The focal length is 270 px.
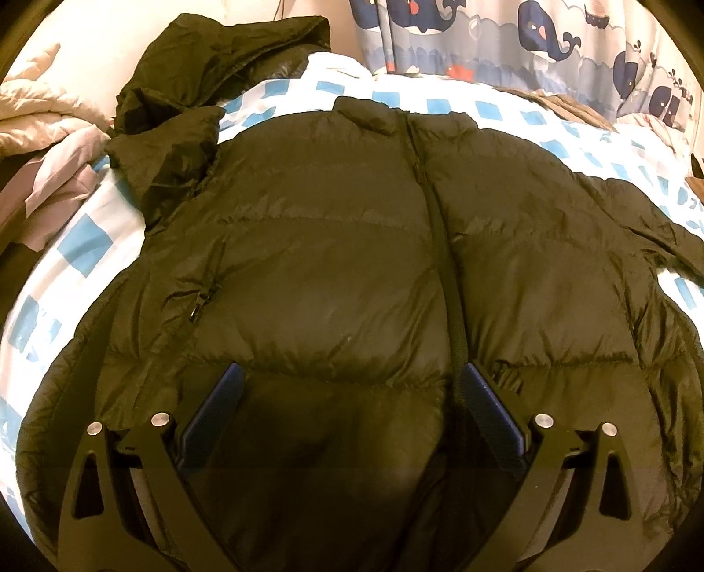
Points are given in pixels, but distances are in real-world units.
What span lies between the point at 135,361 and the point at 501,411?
7.72 inches

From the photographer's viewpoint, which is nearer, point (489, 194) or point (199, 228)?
point (199, 228)

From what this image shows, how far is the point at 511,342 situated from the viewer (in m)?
0.117

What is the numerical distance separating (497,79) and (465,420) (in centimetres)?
100.7

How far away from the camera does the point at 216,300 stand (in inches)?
5.84

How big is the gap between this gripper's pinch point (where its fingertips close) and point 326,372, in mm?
14

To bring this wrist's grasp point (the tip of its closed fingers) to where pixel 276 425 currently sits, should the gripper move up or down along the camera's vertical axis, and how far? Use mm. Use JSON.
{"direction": "down", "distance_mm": 28}

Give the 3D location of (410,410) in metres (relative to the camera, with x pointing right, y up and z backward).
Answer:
(0.029, -0.058, -0.115)

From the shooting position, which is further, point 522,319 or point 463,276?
point 463,276

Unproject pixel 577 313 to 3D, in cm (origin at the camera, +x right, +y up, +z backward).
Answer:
(13.5, -1.6, -11.7)

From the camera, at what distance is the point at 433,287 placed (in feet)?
0.500

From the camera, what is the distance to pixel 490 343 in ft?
0.395

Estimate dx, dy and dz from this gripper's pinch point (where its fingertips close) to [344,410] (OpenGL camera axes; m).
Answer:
(-0.002, -0.022, 0.015)

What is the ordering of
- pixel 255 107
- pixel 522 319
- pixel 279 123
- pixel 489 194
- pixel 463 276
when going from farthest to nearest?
pixel 255 107, pixel 279 123, pixel 489 194, pixel 463 276, pixel 522 319

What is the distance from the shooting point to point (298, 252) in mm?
164

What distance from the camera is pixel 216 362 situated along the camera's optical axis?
0.126 m

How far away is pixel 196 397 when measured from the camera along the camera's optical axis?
0.079 metres

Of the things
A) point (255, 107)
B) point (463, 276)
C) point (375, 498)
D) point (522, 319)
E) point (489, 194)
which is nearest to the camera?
point (375, 498)

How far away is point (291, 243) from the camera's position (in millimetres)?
171

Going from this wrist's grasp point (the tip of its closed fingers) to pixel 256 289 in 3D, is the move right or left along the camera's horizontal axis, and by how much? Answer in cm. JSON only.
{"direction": "left", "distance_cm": 5.2}

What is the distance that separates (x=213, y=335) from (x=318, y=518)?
106 mm

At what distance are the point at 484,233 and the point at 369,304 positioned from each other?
112 mm

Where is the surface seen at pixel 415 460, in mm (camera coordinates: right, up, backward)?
(29, -77, -99)

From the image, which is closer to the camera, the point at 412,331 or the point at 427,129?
the point at 412,331

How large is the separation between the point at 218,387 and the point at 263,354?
40mm

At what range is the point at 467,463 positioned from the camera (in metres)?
0.096
